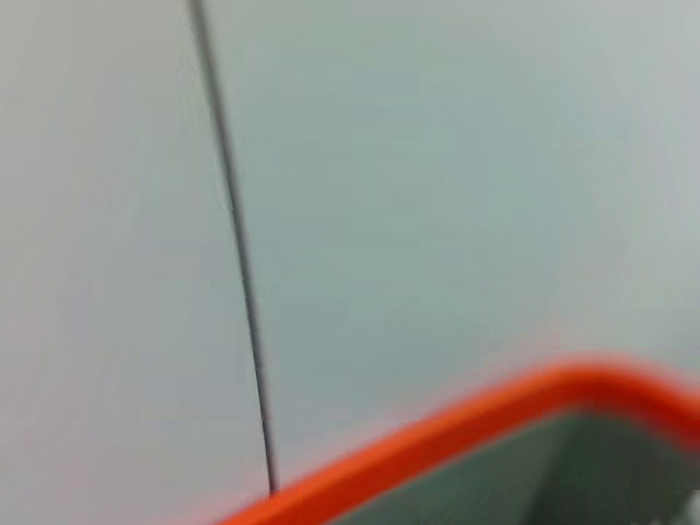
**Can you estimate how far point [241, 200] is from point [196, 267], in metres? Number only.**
0.027

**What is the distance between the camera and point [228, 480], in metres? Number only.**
0.269

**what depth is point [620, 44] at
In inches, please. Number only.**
11.5

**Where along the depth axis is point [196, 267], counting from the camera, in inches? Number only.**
8.9

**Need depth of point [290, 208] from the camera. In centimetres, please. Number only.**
23.6

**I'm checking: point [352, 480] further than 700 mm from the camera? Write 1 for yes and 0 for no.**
0

